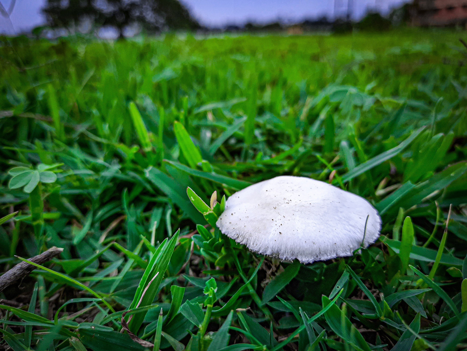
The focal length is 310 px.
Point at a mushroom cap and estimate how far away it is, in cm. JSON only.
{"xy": [299, 219], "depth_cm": 12.6}
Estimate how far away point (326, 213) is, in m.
0.13
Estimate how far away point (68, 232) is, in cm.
18.2
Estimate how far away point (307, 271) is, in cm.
14.2
